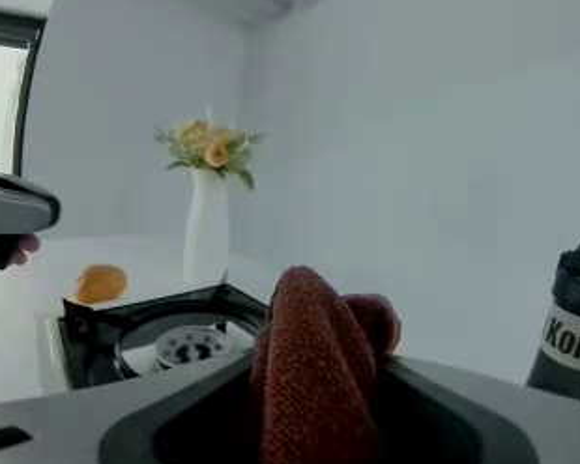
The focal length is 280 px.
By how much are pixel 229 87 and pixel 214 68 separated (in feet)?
0.440

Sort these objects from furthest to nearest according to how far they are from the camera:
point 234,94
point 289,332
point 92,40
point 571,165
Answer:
point 234,94 → point 92,40 → point 571,165 → point 289,332

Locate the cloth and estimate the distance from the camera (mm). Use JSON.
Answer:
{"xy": [313, 377], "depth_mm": 76}

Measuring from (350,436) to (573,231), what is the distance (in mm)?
887

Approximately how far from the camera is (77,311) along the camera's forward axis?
0.238 m

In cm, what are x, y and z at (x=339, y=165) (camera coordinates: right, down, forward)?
(19.6, -26.6, 108.9)

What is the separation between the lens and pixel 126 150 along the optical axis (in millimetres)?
1166

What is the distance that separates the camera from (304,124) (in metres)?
1.206

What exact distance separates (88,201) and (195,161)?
2.930ft

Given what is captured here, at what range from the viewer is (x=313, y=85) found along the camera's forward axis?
3.786ft

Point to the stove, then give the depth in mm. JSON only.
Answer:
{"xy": [159, 335], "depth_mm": 253}

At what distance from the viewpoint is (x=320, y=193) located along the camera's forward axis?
1164 mm

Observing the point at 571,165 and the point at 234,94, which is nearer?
the point at 571,165

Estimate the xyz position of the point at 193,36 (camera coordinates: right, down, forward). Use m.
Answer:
(-0.519, -1.004, 1.246)

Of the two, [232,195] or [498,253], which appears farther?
[232,195]

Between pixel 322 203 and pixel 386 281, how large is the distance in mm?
413

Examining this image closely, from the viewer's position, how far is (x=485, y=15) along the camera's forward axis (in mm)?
633

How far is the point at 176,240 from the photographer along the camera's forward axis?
0.874 meters

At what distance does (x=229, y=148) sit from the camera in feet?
1.568
